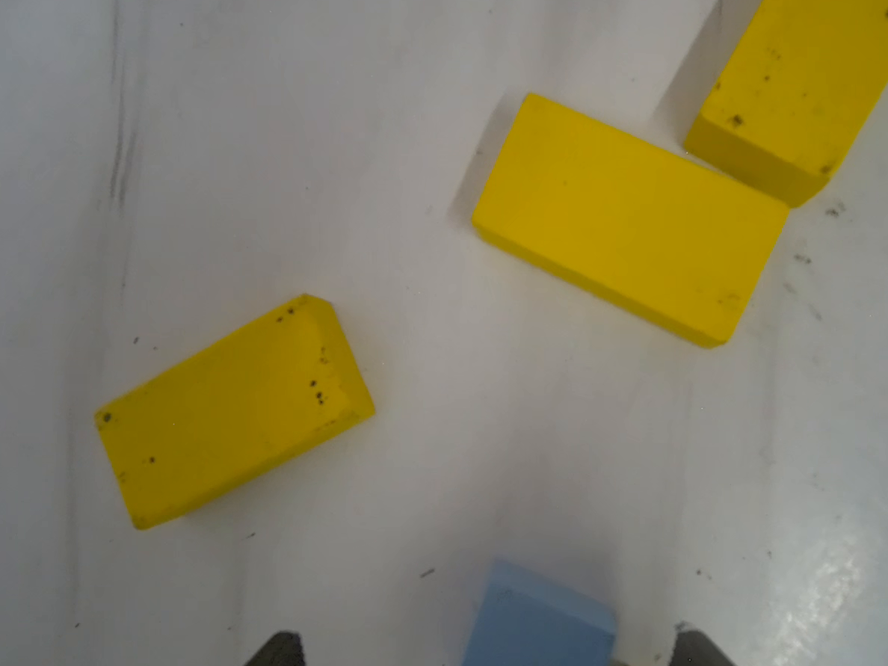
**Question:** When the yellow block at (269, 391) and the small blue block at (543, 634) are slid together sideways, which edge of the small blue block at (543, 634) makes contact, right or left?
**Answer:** left

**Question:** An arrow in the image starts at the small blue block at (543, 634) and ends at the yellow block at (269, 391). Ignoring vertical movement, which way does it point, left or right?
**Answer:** left

